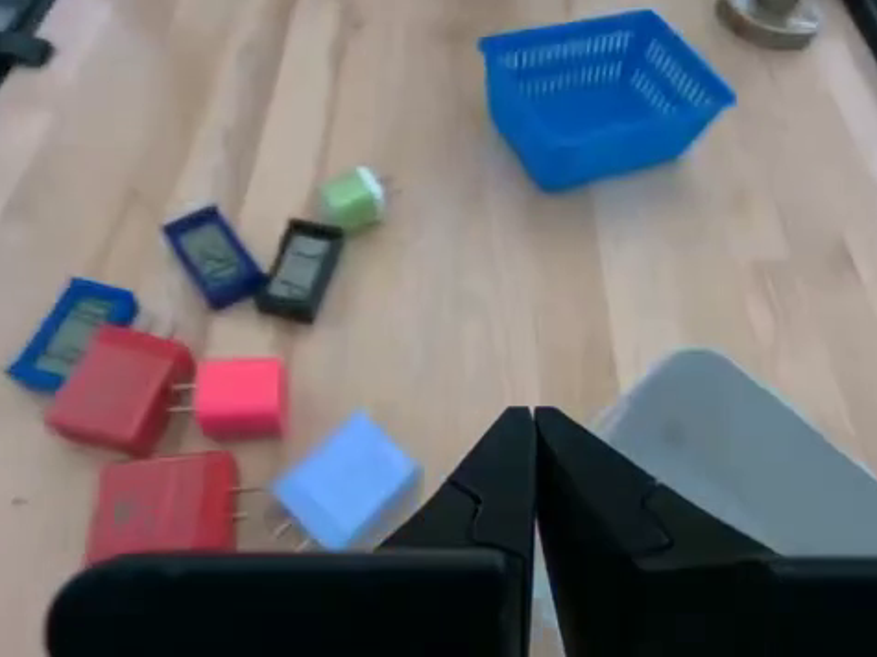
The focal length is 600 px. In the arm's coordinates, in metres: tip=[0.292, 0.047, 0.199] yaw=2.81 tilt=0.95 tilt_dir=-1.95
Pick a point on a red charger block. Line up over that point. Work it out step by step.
Red charger block: pixel (109, 408)
Where the gripper would land: (463, 608)
Error right in the picture ≈ -0.169 m
Error up in the picture ≈ 0.077 m
Picture right, in the arm's axes = (cos(yaw), sin(yaw)) = (cos(2.81), sin(2.81)) = (-0.946, 0.326)
Picture up, in the arm's axes = (-sin(yaw), cos(yaw)) = (-0.326, -0.946)
Move = error right * picture right + error up * picture up = -0.169 * (-0.946, 0.326) + 0.077 * (-0.326, -0.946) = (0.135, -0.128) m
Target = tip + move = (0.292, 0.047) + (0.135, -0.128) = (0.427, -0.081) m
Length of the move = sqrt(0.135^2 + (-0.128)^2) = 0.186 m
Lined up before the move (within 0.02 m)? 0.186 >= 0.02, so no
